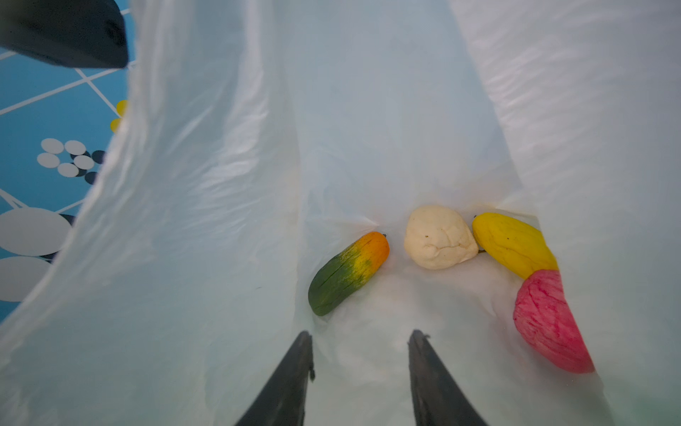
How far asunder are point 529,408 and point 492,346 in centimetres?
4.7

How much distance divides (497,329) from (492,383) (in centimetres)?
4.7

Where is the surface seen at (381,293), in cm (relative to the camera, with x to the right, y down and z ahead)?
(2.9, 10.6, 30.9)

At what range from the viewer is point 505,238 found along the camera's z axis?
0.860 feet

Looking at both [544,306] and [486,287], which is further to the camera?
[486,287]

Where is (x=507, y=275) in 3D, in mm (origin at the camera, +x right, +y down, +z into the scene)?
(168, 74, 273)

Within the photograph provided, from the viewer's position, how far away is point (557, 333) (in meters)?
0.185

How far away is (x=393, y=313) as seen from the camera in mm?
285

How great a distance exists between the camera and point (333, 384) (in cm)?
25.3

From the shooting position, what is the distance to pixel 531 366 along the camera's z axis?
0.212 meters

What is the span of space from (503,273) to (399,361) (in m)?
0.150

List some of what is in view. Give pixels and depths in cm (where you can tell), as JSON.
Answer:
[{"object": "pink-red fruit", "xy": [548, 320], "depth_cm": 19.1}, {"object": "cream fruit", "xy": [438, 237], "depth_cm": 27.5}, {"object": "yellow fruit", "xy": [514, 243], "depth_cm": 25.4}, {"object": "blue flowered wall", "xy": [36, 110]}, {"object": "green-orange fruit", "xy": [348, 273], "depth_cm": 30.1}, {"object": "open plastic bag", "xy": [221, 221]}]

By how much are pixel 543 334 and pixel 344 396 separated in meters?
0.191

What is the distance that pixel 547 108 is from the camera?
68mm

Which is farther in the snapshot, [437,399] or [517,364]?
[517,364]

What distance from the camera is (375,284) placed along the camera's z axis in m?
0.320

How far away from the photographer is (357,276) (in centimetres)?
30.1

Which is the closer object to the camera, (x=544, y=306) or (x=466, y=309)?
(x=544, y=306)
